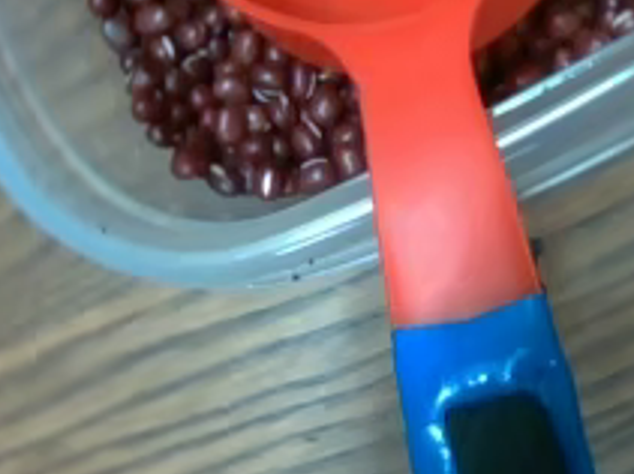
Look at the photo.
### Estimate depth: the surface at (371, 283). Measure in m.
Maybe 0.213 meters.

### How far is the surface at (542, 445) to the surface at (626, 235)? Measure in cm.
Estimated: 9.4 centimeters.

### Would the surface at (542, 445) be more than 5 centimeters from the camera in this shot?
Yes

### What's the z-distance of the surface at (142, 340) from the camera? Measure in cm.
Close to 22.7 centimeters.

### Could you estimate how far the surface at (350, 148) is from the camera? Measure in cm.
The surface at (350, 148) sits about 17.8 centimeters away.

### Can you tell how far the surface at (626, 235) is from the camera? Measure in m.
Depth: 0.198 meters.

